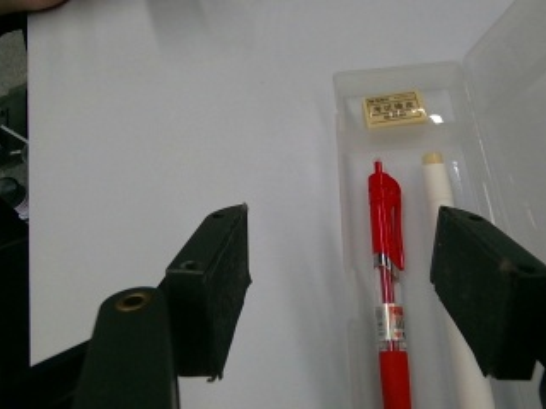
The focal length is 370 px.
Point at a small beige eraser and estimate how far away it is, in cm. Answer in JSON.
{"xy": [393, 108], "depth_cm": 20.6}
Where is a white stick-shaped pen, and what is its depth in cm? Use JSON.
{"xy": [439, 183], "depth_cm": 18.2}
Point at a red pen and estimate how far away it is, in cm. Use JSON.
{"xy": [388, 230], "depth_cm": 17.8}
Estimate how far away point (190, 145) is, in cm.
22.9
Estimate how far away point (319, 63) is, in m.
0.246
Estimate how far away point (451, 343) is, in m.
0.159
